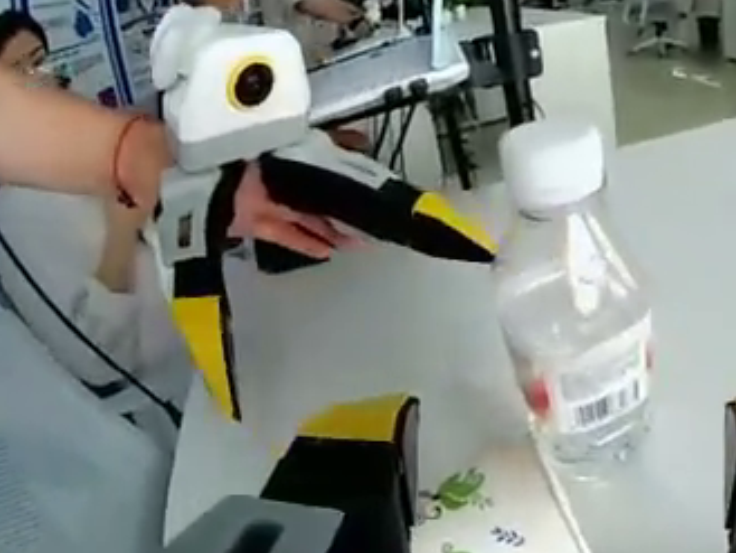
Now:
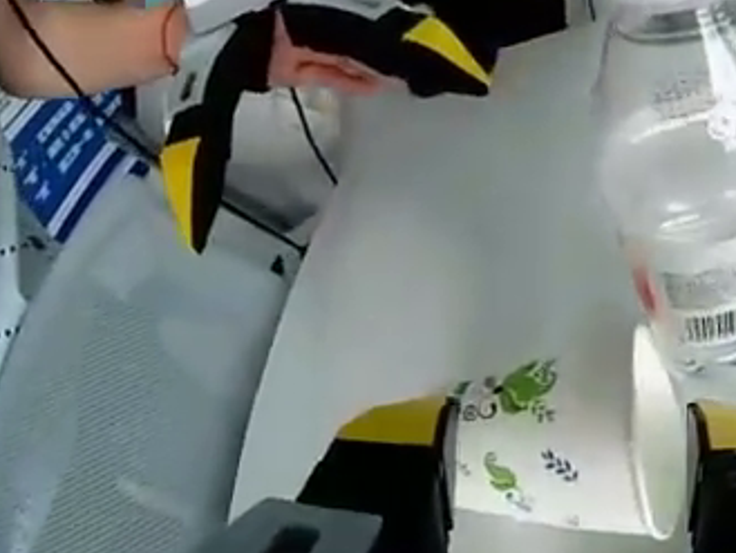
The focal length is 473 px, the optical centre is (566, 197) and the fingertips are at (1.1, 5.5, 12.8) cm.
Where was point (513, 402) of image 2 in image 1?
[454, 500]
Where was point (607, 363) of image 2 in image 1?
[520, 458]
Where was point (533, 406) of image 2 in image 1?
[472, 499]
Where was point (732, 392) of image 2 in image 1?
[607, 473]
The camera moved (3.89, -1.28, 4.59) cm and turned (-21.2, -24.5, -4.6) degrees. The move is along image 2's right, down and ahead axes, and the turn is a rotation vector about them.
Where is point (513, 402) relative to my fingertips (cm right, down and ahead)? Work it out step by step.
In image 1: (454, 500)
Lens distortion: too large to triangulate
Estimated depth ≈ 13.7 cm
Right of the camera ≈ -1.7 cm
Down from the camera ≈ 6.4 cm
From the fingertips = (right, down, depth) − fingertips = (-1.7, 6.4, 13.7) − (1.1, 5.5, 12.8) = (-2.8, 0.9, 0.9) cm
Is that point where the fingertips would close? maybe
